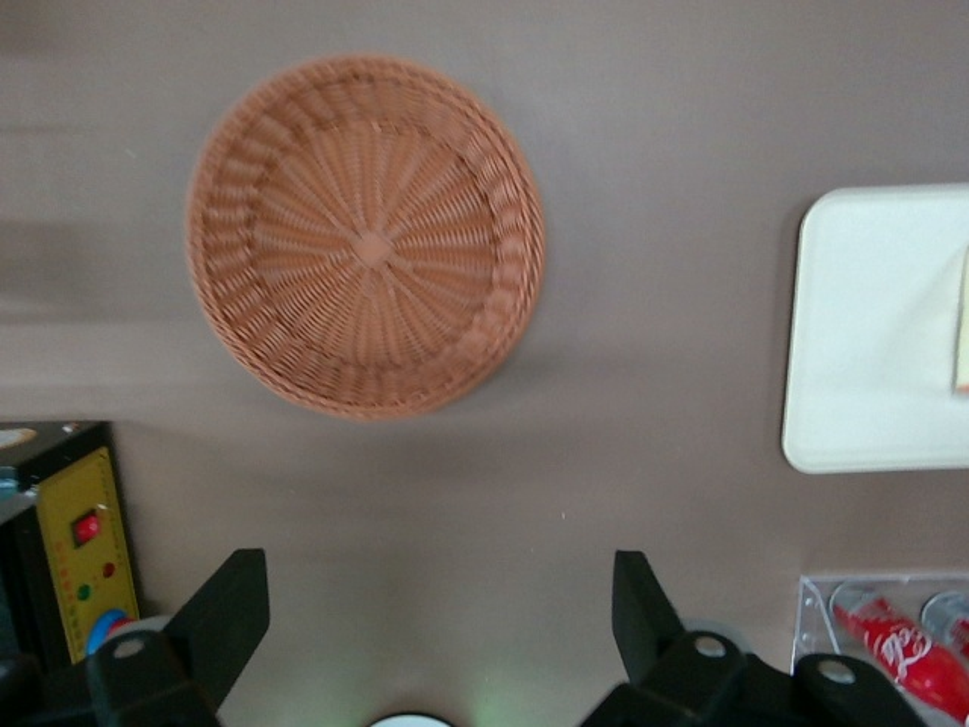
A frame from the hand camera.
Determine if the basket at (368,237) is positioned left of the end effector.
Yes.

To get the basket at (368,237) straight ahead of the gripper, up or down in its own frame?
Up.

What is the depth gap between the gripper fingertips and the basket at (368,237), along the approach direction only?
~0.381 m.

